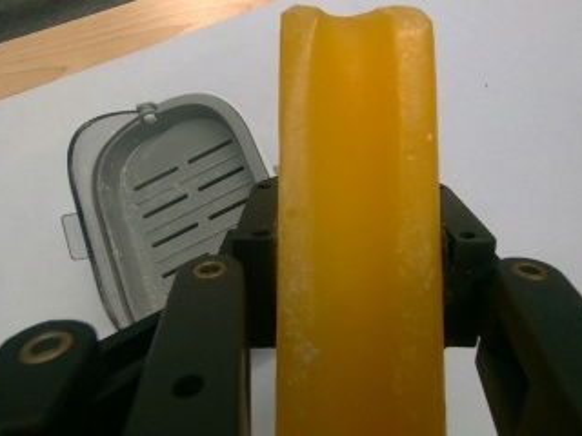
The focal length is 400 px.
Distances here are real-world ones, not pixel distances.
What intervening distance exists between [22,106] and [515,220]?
0.309 meters

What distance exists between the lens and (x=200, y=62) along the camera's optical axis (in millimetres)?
266

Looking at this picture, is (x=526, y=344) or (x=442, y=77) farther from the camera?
(x=442, y=77)

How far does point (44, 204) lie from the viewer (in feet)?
0.762

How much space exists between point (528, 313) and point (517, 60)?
0.921 ft

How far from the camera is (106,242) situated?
7.45 inches

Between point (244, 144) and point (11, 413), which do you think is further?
point (244, 144)

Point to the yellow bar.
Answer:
[359,226]

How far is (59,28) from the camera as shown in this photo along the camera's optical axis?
11.35 inches

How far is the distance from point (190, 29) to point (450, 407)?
0.294 m

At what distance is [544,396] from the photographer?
53mm

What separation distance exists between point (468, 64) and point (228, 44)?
170 mm

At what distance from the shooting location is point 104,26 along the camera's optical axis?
289 mm

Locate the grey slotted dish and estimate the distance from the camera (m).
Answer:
(162, 202), 0.199 m

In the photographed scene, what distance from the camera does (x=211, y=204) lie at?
19.3 centimetres

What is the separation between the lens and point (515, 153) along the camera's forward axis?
0.821ft

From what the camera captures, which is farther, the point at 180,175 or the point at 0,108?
the point at 0,108

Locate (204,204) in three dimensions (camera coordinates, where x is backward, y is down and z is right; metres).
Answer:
(-0.194, -0.007, -0.041)

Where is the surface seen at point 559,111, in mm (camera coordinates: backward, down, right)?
(-261, -75, 188)
